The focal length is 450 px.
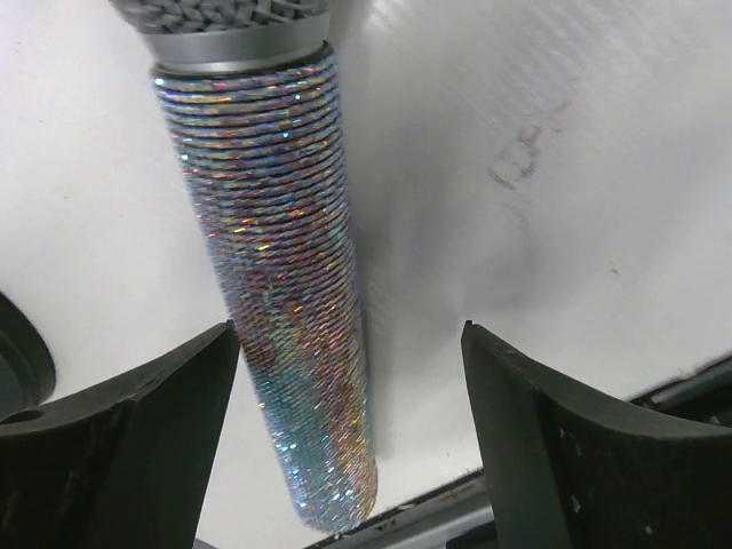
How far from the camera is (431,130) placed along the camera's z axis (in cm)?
12.5

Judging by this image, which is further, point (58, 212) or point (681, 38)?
point (58, 212)

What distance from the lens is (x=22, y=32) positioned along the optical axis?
0.127 m

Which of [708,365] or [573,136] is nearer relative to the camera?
[573,136]

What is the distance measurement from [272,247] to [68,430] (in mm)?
60

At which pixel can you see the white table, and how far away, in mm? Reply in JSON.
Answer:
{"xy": [549, 137], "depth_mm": 121}

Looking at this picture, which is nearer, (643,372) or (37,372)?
(643,372)

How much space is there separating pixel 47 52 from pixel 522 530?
0.178 metres

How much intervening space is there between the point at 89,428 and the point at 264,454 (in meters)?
0.177

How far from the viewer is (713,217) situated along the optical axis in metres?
0.126

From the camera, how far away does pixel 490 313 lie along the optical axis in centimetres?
15.8

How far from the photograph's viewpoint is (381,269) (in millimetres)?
155

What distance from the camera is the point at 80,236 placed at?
0.168m

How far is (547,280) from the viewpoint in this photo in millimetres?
147

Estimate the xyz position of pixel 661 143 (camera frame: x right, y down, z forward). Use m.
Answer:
(0.077, -0.036, 0.117)

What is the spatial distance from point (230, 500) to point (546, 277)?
233 mm

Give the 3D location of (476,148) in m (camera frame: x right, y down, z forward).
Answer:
(0.030, -0.037, 0.126)

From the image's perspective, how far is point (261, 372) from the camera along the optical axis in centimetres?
14.2
